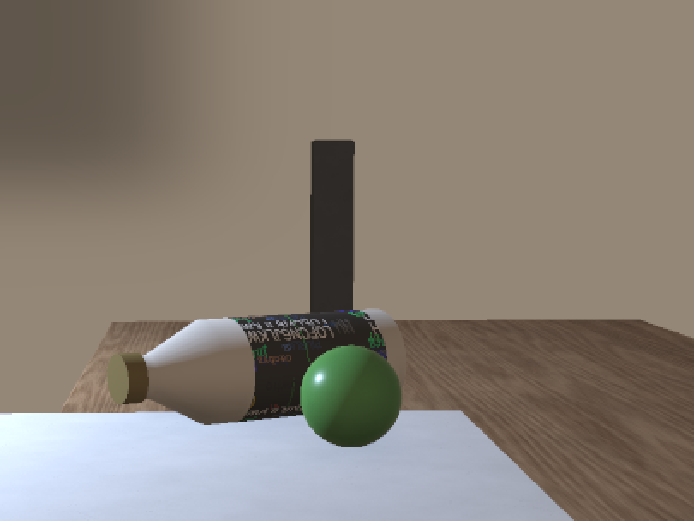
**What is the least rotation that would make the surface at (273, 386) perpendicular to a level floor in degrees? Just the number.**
13

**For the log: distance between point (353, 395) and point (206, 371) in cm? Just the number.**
10.8

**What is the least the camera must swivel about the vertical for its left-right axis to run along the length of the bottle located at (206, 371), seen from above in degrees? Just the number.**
34

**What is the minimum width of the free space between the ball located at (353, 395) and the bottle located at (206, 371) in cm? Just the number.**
4.4

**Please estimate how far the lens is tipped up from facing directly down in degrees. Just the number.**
86

